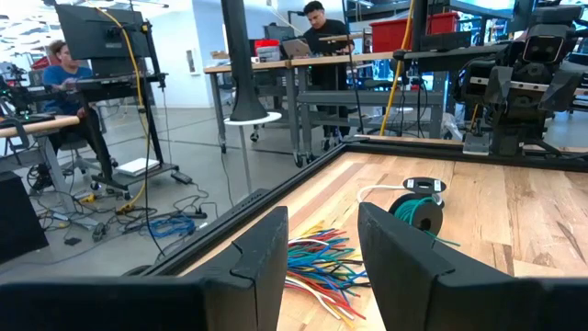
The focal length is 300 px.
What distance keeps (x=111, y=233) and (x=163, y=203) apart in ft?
1.516

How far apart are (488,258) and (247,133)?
4.156m

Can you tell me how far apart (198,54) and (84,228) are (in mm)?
4128

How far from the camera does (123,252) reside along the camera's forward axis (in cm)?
178.2

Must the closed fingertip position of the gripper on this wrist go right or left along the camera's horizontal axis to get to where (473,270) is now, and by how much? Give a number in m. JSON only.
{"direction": "right", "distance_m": 0.026}

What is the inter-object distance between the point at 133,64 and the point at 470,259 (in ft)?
8.945

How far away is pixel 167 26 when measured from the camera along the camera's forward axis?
17.421 ft

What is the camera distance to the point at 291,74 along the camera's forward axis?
2.722m

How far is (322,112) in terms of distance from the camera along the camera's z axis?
10.011 ft

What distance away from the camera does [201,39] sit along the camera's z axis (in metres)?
5.319

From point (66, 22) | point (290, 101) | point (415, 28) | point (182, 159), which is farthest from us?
point (182, 159)

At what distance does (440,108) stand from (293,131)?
1340 millimetres

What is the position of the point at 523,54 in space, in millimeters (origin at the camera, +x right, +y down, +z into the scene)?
(371, -186, 482)

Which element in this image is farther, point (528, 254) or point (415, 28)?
point (415, 28)

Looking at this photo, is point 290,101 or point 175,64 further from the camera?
point 175,64

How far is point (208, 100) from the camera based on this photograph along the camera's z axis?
222.77 inches

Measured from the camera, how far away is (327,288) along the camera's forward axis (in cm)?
32.8

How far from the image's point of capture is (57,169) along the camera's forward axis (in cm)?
213.8

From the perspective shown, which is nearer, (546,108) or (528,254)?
(528,254)

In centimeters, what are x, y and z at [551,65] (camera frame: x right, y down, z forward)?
(40.2, -16.2, 46.4)

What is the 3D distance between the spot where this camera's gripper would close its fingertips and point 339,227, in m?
0.356

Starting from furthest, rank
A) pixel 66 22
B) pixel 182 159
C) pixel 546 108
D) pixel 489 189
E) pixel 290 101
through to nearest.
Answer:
pixel 182 159 → pixel 290 101 → pixel 66 22 → pixel 489 189 → pixel 546 108

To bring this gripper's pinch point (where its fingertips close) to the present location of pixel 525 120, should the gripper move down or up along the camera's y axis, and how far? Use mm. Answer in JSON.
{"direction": "up", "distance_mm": 116}

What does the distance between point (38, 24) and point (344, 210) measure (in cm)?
467.2

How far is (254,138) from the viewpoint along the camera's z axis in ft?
13.703

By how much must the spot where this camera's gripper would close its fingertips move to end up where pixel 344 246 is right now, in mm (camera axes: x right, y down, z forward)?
(54, 87, 293)

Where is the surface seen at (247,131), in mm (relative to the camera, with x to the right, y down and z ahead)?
(-722, -539, 4407)
